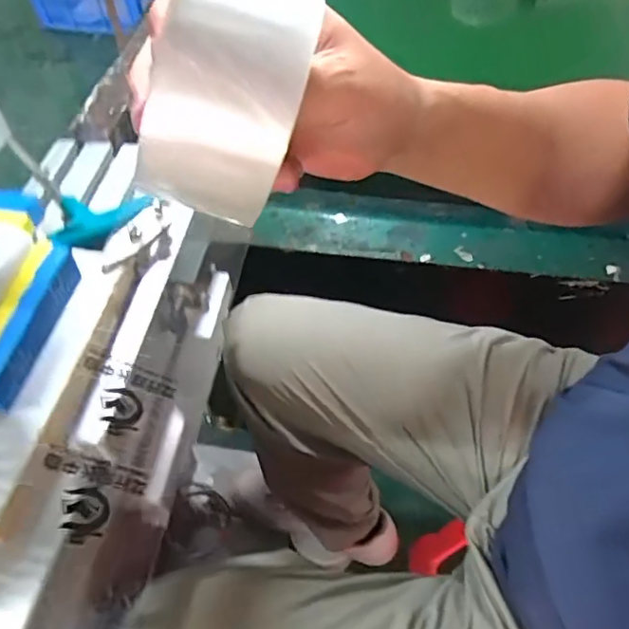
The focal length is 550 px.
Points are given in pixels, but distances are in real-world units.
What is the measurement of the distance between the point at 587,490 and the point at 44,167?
16.70 inches

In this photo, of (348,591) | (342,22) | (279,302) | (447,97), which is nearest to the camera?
(342,22)

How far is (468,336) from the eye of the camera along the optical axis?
20.82 inches

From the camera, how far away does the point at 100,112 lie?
22.23 inches

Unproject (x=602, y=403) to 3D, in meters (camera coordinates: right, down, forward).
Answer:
(0.164, 0.051, 0.312)

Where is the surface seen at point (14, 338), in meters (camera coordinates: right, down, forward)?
(-0.150, 0.012, 0.273)

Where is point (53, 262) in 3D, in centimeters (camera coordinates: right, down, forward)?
(-14.1, -2.8, 29.7)

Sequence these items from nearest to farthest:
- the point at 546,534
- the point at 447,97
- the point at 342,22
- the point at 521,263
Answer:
the point at 342,22, the point at 447,97, the point at 546,534, the point at 521,263

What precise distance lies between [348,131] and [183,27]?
107 mm

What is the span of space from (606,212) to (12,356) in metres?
0.406

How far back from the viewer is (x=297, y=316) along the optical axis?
1.757 feet

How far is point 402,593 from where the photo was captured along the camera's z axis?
0.461m

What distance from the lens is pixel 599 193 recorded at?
1.286 ft

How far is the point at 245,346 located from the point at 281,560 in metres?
0.204

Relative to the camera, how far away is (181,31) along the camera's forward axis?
18.0 centimetres

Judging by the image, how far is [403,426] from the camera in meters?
0.502

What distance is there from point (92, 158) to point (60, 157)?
0.024 metres

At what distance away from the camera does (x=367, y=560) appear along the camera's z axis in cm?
86.7

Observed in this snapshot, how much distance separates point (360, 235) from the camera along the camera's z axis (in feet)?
2.209

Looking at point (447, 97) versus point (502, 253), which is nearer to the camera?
point (447, 97)

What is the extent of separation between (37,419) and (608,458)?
29.5 cm

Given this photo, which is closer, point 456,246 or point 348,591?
point 348,591

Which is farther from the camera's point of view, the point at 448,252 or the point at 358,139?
the point at 448,252
